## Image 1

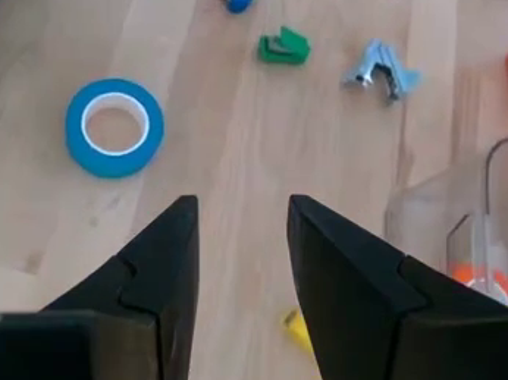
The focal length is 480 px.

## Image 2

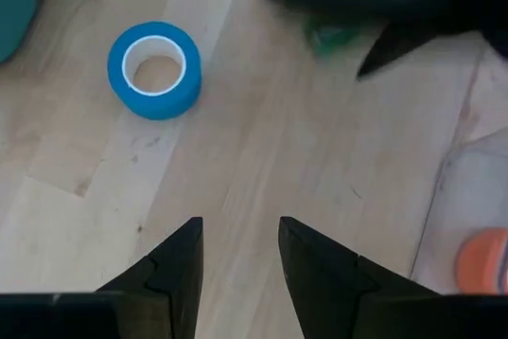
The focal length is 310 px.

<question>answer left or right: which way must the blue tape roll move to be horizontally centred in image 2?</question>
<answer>Right.</answer>
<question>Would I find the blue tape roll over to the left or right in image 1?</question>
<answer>Left.</answer>
